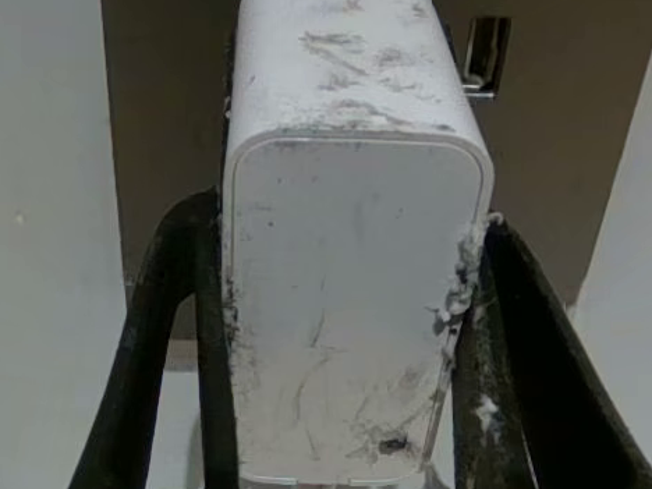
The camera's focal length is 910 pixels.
**Question:** In terms of depth, which comes first from the camera: point (378, 0) or point (82, 296)? Tell me briefly.
**Answer:** Should be point (378, 0).

**Question:** How far back from the lens is point (634, 330)? Tell me briefly.
**Answer:** Maybe 0.198 m.

**Question:** Point (2, 231) nearer to the lens than point (170, 55)? Answer yes or no.
**Answer:** no

